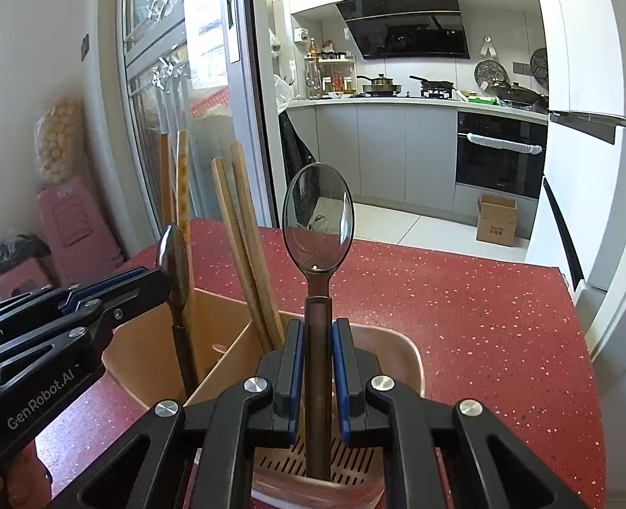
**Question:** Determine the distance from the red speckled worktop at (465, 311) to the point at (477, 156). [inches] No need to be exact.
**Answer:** 61 in or so.

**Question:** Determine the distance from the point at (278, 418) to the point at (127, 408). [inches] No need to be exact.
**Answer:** 10 in or so.

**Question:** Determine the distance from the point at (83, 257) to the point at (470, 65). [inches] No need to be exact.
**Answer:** 106 in or so.

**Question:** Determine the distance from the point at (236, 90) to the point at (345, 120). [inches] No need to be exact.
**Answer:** 63 in or so.

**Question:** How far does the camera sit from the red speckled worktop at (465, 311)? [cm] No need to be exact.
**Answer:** Close to 31 cm.

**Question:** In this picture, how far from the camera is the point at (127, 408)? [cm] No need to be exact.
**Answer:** Close to 22 cm.

